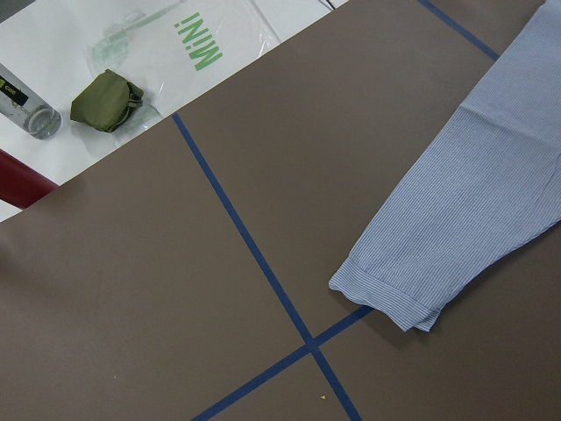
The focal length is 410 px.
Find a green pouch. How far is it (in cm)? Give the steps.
Pixel: (110, 100)
Endpoints: (86, 124), (129, 81)
Apparent size = √((129 − 86)² + (124 − 81)²) = 61 px
Actual size ≈ 10.9 cm
Depth = focal length × actual size / apparent size = 410 × 10.9 / 61 = 73.3 cm
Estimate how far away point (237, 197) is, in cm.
53.5
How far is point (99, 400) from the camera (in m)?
0.47
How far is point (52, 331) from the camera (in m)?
0.52
